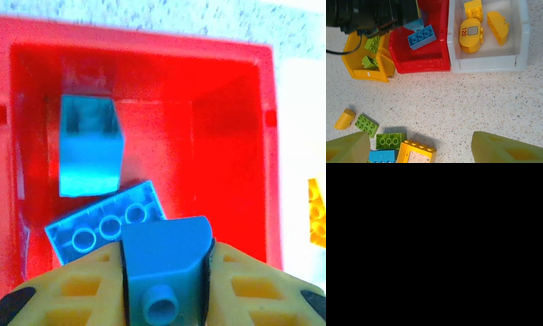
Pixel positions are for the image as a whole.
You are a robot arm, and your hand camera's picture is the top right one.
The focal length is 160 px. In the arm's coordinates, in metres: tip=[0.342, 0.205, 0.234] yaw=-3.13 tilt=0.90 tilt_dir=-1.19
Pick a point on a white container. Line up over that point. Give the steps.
White container: at (489, 63)
Going straight down, the gripper lands at: (470, 138)
Offset right in the image: about 0.051 m
Offset up in the image: about 0.120 m
Image right, in the arm's axes = (cos(yaw), sin(yaw)) = (cos(-3.13), sin(-3.13)) = (-1.000, -0.012)
Image up, in the arm's axes = (-sin(yaw), cos(yaw)) = (0.012, -1.000)
Move = offset right * image right + offset up * image up = 0.051 * (-1.000, -0.012) + 0.120 * (0.012, -1.000) = (-0.050, -0.121) m
New position = tip + move = (0.342, 0.205) + (-0.050, -0.121) = (0.292, 0.084) m
Distance to move = sqrt((-0.050)^2 + (-0.121)^2) = 0.131 m
Lined up already (within 0.02 m)? 0.131 >= 0.02, so no
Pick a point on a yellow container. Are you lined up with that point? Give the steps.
Yellow container: at (367, 74)
Going straight down, the gripper lands at: (470, 138)
Offset right in the image: about -0.218 m
Offset up in the image: about 0.150 m
Image right, in the arm's axes = (cos(yaw), sin(yaw)) = (cos(-3.13), sin(-3.13)) = (-1.000, -0.012)
Image up, in the arm's axes = (-sin(yaw), cos(yaw)) = (0.012, -1.000)
Move = offset right * image right + offset up * image up = -0.218 * (-1.000, -0.012) + 0.150 * (0.012, -1.000) = (0.220, -0.147) m
New position = tip + move = (0.342, 0.205) + (0.220, -0.147) = (0.562, 0.058) m
Distance to move = sqrt(0.220^2 + (-0.147)^2) = 0.265 m
Lined up (within 0.02 m)? 0.265 >= 0.02, so no
